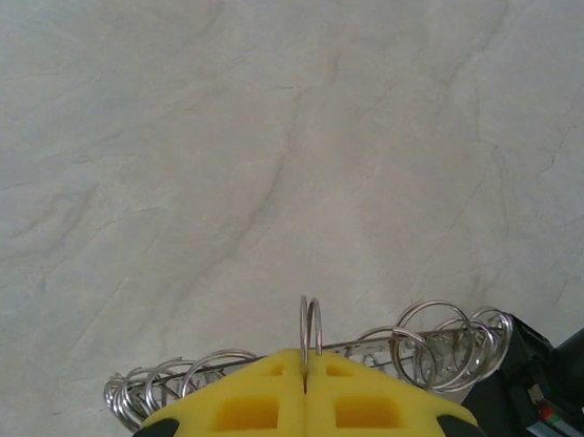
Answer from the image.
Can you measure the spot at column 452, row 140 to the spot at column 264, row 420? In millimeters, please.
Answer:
355
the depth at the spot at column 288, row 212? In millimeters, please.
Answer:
336
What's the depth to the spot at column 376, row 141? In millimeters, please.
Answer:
368
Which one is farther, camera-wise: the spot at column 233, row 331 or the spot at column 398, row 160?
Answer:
spot at column 398, row 160
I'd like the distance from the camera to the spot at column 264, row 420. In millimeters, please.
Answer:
72
